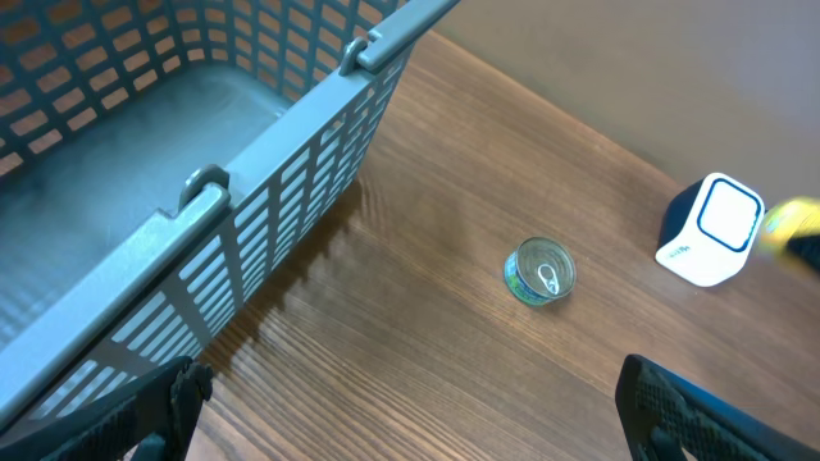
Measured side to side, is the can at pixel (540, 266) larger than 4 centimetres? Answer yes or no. Yes.
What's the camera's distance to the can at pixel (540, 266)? About 47.1 centimetres.
